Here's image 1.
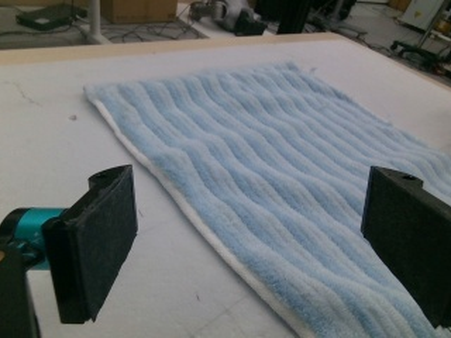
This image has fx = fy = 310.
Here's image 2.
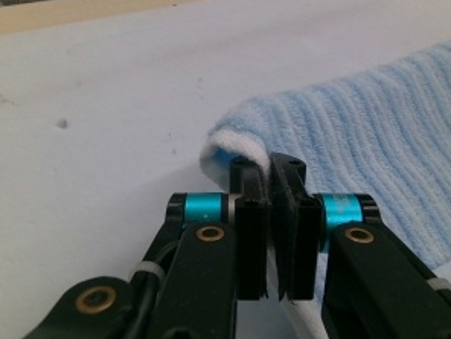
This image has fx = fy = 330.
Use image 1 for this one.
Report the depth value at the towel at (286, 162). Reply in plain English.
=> The towel at (286, 162) sits about 23.9 centimeters away.
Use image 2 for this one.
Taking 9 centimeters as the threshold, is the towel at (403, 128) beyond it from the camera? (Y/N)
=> Y
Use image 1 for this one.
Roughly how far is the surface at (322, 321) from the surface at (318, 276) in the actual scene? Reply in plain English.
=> roughly 2.5 centimeters
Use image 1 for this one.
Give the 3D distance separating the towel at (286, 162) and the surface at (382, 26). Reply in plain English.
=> My estimate is 429.6 centimeters.
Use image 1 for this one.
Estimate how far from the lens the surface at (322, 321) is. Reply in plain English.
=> The camera is 14.7 centimeters from the surface at (322, 321).
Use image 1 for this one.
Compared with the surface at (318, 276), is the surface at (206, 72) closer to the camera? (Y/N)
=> N
